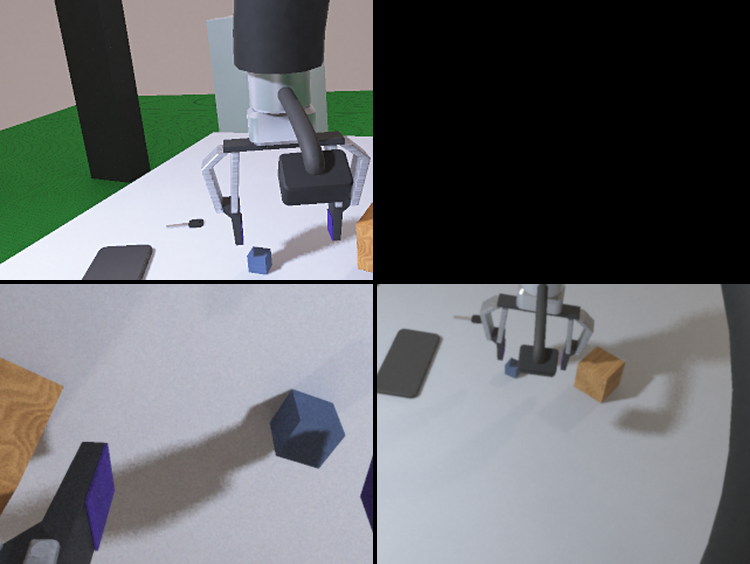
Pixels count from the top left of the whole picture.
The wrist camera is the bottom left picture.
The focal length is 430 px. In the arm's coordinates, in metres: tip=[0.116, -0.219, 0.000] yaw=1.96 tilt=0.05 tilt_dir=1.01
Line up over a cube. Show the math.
Cube: pixel (306, 429)
Where the gripper would land: (234, 398)
Error right in the image ≈ 0.027 m
Error up in the image ≈ 0.002 m
Image right, in the arm's axes = (cos(yaw), sin(yaw)) = (cos(1.96), sin(1.96)) = (-0.379, 0.925)
Image up, in the arm's axes = (-sin(yaw), cos(yaw)) = (-0.925, -0.379)
Move = error right × image right + error up × image up = 0.027 × (-0.379, 0.925) + 0.002 × (-0.925, -0.379) = (-0.012, 0.024) m
Target = tip + move = (0.116, -0.219) + (-0.012, 0.024) = (0.104, -0.195) m
Length of the move = √((-0.012)² + 0.024²) = 0.027 m
Already lined up (within 0.02 m)? 0.027 ≥ 0.02, so no
